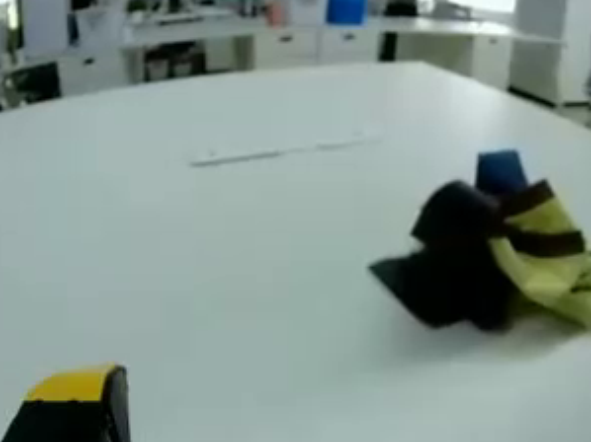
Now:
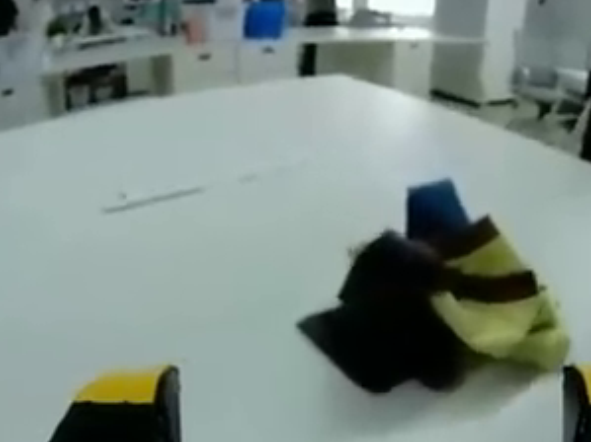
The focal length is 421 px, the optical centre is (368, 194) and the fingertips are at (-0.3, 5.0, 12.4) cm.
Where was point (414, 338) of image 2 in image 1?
[471, 282]
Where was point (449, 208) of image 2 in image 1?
[513, 172]
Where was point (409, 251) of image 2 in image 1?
[475, 200]
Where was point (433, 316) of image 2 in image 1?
[491, 259]
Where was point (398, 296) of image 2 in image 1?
[461, 237]
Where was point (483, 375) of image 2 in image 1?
[530, 323]
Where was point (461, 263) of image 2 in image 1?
[519, 220]
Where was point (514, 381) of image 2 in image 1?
[558, 332]
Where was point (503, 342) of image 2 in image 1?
[550, 291]
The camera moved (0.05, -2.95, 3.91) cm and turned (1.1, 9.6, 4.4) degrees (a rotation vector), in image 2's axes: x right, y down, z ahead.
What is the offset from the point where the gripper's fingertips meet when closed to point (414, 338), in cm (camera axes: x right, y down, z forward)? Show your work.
Same point in image 1: (471, 282)
Lens distortion: small
Corrected for the turn = (471, 282) rotated by (-1.1, -9.6, -4.4) degrees = (405, 283)
Disparity in y = 283 - 338 = -55 px
Pixels from centre = 283 - 194 = 89 px
Depth = (focal length · move down - pixels from centre · move ahead) / disparity = (421 · (-2.95) - 89 · 3.91) / (-55) = (-1241.95 - 347.99) / (-55) = -1589.94 / (-55) = 28.9 cm
Right of the camera ≈ 3.3 cm
Down from the camera ≈ 10.4 cm
Offset = (right, down, depth) - fingertips = (3.3, 10.4, 28.9) - (-0.3, 5.0, 12.4) = (3.6, 5.4, 16.5) cm
Would closing now pinch that exact spot? no
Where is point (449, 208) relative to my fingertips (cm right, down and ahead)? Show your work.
Same point in image 1: (513, 172)
Lens distortion: small
Corrected for the turn = (513, 172) rotated by (-1.1, -9.6, -4.4) degrees = (436, 173)
Disparity in y = 173 - 208 = -35 px
Pixels from centre = 173 - 194 = -21 px
Depth = (focal length · move down - pixels from centre · move ahead) / disparity = (421 · (-2.95) - (-21) · 3.91) / (-35) = (-1241.95 - (-82.11)) / (-35) = -1159.84 / (-35) = 33.1 cm
Right of the camera = (x - centre x) · depth / focal length = (449 - 368) · 33.1 / 421 = 6.4 cm
Down from the camera = (y - centre y) · depth / focal length = (208 - 194) · 33.1 / 421 = 1.1 cm
Offset = (right, down, depth) - fingertips = (6.4, 1.1, 33.1) - (-0.3, 5.0, 12.4) = (6.7, -3.9, 20.7) cm
Would closing now pinch that exact spot? no
